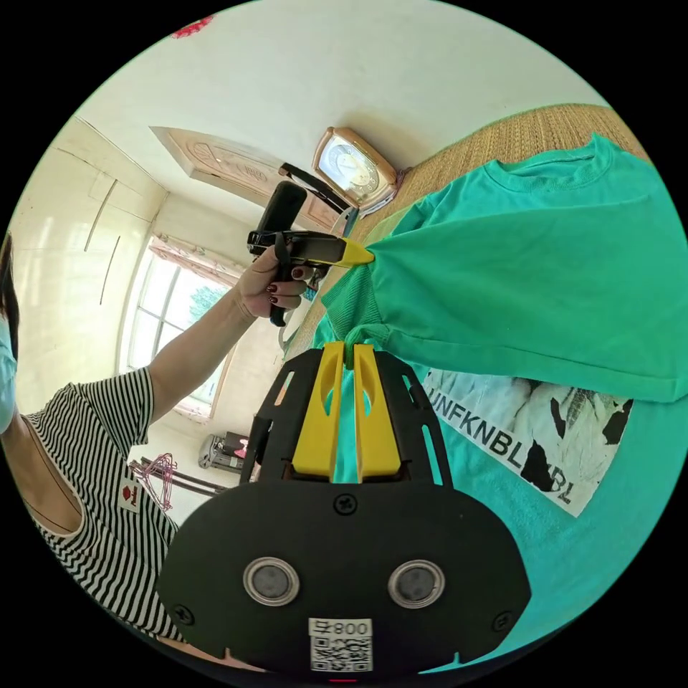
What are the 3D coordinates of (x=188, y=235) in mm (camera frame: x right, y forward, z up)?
(-2146, 2014, 1557)

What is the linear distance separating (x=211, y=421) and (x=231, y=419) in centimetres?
39.0

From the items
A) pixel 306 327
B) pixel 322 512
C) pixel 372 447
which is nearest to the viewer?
pixel 322 512

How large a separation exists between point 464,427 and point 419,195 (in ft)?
1.79

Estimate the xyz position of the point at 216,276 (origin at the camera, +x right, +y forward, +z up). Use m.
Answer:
(-1.734, 2.296, 0.975)

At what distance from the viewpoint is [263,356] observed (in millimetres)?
2923

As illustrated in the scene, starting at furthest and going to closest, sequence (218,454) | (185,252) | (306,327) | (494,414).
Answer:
(218,454) → (185,252) → (306,327) → (494,414)

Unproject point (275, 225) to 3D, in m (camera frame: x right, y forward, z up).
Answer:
(-0.084, 0.211, 0.150)

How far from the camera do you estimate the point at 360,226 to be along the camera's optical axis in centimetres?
78.5

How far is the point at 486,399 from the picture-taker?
14.9 centimetres

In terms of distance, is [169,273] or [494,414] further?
[169,273]

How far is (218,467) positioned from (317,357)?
400.0 centimetres

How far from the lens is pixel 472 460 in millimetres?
134

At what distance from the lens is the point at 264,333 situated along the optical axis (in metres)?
2.82

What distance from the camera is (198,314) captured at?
2.55 m

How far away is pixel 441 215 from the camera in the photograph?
0.29 m

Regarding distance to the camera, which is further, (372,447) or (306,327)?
(306,327)

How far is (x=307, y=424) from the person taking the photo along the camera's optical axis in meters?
0.07

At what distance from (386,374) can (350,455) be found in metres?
0.22

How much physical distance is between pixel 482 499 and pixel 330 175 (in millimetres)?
1089

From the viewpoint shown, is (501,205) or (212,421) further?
(212,421)

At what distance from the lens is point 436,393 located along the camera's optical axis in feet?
0.66
